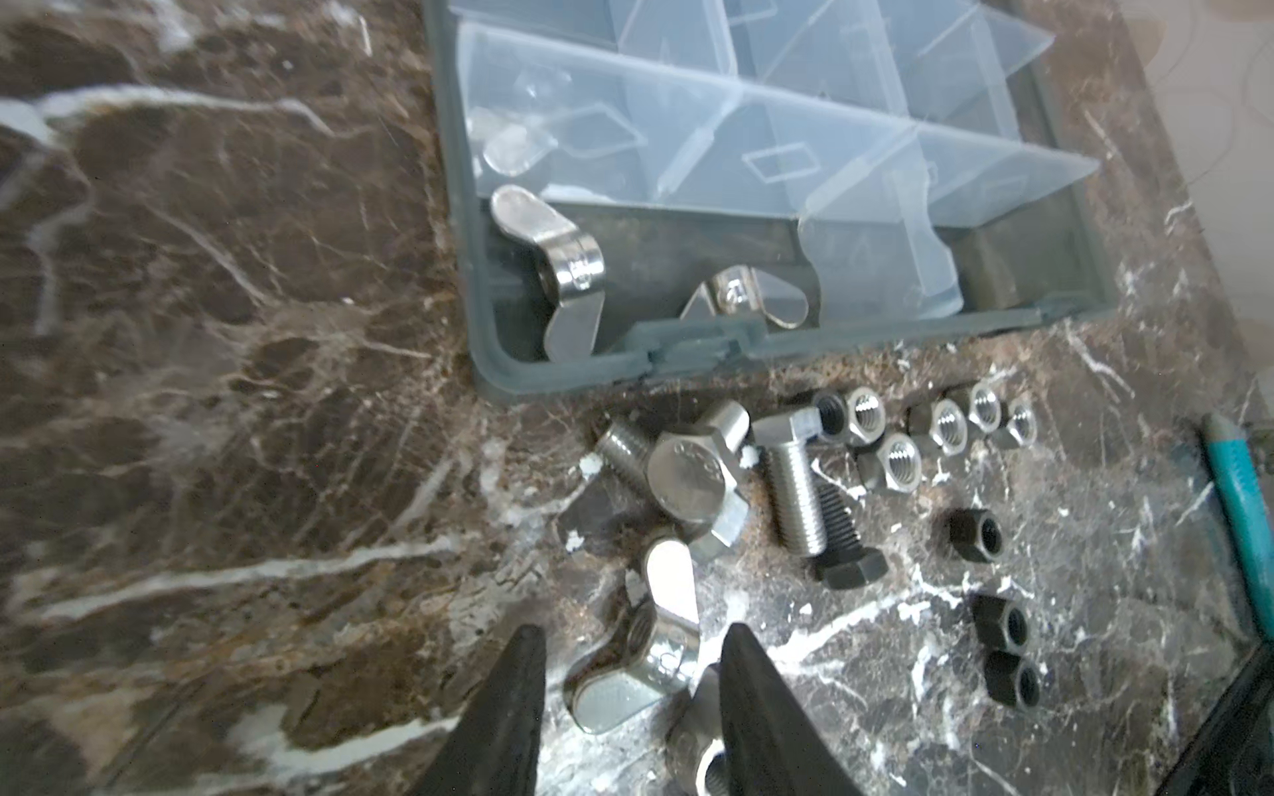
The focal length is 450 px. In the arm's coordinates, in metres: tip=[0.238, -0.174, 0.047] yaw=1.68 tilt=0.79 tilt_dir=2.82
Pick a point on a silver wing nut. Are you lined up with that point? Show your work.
Silver wing nut: pixel (641, 655)
Spot straight below the gripper: (569, 612)
Gap right in the picture: about 0.018 m
Gap up in the picture: about -0.010 m
Picture right, in the arm's axes = (cos(yaw), sin(yaw)) = (cos(1.68), sin(1.68)) = (-0.109, 0.994)
Picture up, in the arm's axes = (-sin(yaw), cos(yaw)) = (-0.994, -0.109)
Move = gap right * picture right + gap up * picture up = 0.018 * (-0.109, 0.994) + (-0.010) * (-0.994, -0.109) = (0.008, 0.019) m
Goal = tip + move = (0.238, -0.174) + (0.008, 0.019) = (0.246, -0.155) m
Distance to move = sqrt(0.008^2 + 0.019^2) = 0.021 m
Lined up (within 0.02 m)? 0.021 >= 0.02, so no
